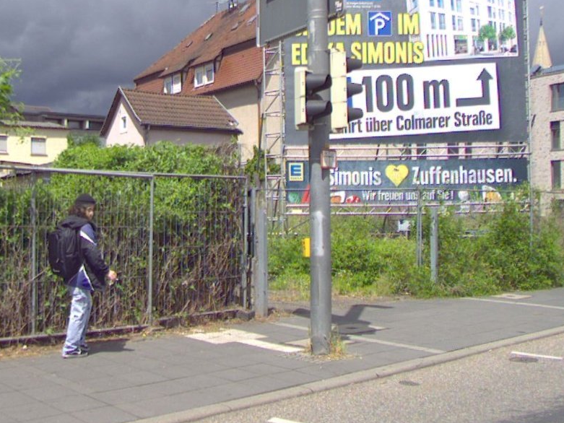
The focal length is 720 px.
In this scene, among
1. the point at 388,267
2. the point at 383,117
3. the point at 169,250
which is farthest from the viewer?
the point at 383,117

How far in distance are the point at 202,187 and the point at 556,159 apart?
6505 cm

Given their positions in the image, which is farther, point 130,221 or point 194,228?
point 194,228

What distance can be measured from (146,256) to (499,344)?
427 centimetres

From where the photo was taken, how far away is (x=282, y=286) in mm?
14604

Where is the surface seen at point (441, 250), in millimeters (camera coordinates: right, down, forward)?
(2907, 701, 14422)

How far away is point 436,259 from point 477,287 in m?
0.91

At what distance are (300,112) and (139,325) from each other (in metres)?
3.18

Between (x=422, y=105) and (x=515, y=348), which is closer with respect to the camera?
(x=515, y=348)

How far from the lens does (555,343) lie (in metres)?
9.33

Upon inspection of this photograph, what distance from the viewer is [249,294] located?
34.2ft

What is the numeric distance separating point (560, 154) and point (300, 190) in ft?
187

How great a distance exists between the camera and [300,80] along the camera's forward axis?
7629mm

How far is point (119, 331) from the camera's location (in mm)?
8450

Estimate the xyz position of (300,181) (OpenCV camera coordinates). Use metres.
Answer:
(0.37, -0.69, 17.71)

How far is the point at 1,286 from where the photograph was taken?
7.33 metres

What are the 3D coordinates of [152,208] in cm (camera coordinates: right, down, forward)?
(-162, -3, 886)

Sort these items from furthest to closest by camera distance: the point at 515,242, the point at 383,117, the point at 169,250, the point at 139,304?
the point at 383,117, the point at 515,242, the point at 169,250, the point at 139,304

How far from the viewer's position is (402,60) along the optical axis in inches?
713

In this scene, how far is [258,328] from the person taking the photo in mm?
9282

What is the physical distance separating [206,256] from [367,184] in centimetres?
893

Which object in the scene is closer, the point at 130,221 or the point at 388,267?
the point at 130,221

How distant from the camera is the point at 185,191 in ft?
31.8
